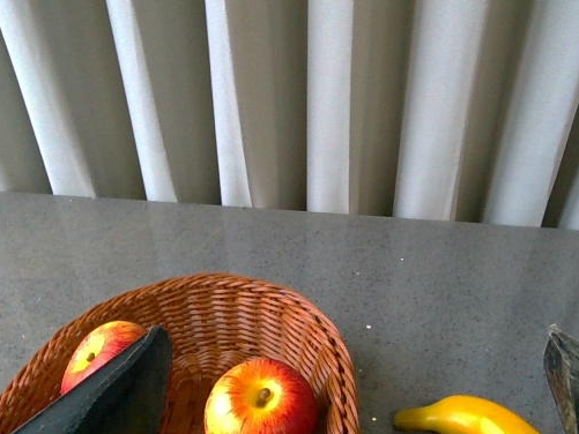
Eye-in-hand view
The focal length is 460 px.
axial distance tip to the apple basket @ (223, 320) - 249 mm
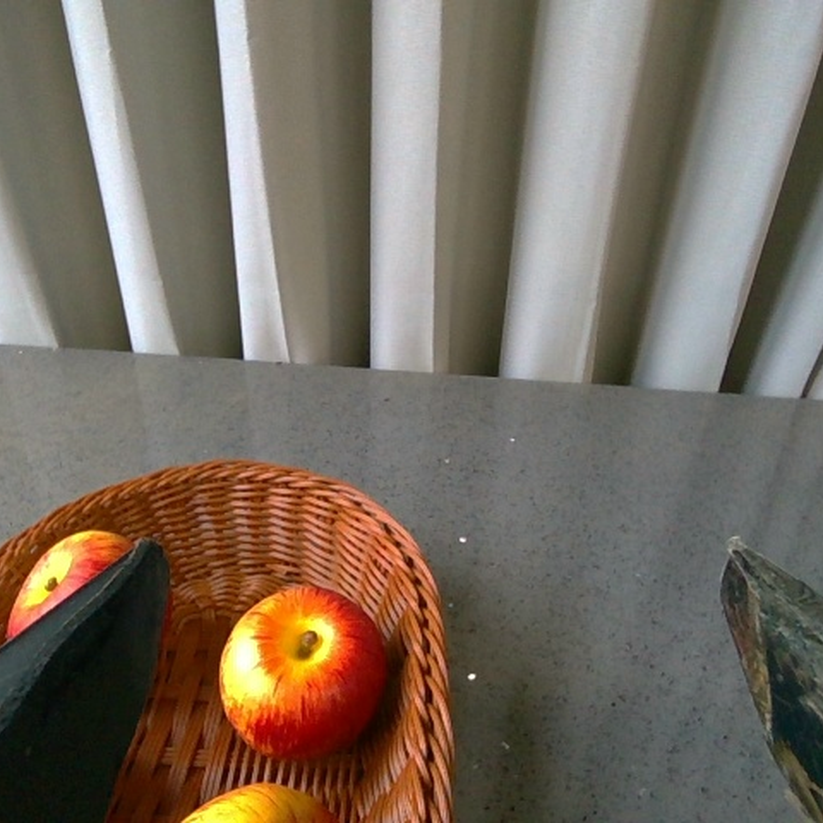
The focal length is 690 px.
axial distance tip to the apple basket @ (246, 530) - 250 mm
